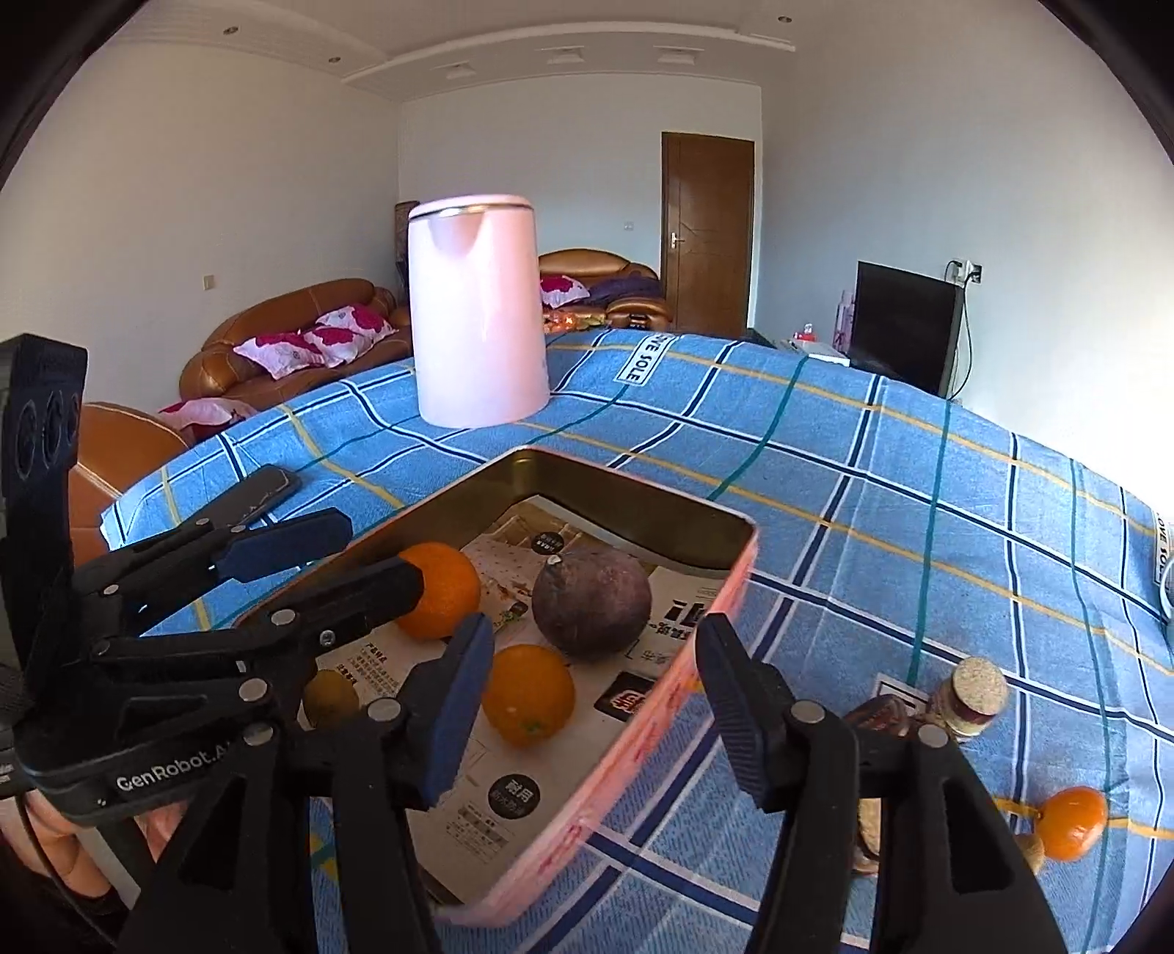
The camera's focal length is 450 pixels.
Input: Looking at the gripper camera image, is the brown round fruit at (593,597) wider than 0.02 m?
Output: Yes.
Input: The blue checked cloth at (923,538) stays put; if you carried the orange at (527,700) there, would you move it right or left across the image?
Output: right
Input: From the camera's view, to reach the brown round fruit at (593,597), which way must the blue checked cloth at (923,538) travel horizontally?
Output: left
